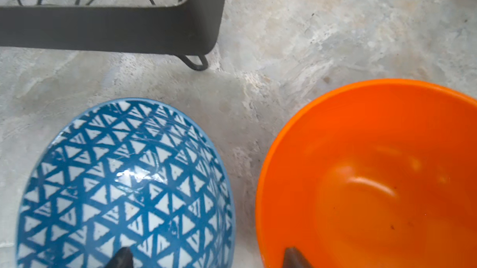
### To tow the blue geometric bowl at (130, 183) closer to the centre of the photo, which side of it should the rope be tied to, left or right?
right

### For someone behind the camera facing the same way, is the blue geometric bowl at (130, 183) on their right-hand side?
no

